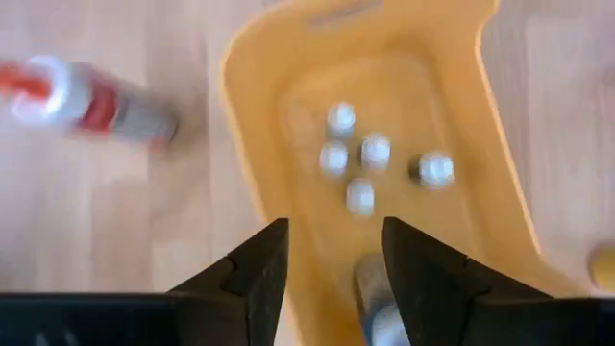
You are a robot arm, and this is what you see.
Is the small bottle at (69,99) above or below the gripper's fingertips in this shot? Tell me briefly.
The small bottle at (69,99) appears above the gripper's fingertips in the shot.
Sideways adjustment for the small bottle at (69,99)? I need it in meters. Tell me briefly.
Best guess: 0.124 meters to the left.
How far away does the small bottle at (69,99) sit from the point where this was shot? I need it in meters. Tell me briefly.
Approximately 0.145 meters.
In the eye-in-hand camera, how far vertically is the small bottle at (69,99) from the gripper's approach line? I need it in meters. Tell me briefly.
It's 0.040 meters up.
